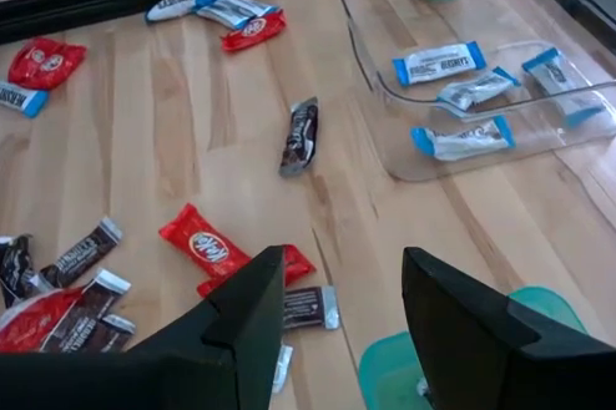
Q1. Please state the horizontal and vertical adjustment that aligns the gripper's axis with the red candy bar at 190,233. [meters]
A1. Left 0.113 m, down 0.085 m

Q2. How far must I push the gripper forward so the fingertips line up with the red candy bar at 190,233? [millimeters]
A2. 204 mm

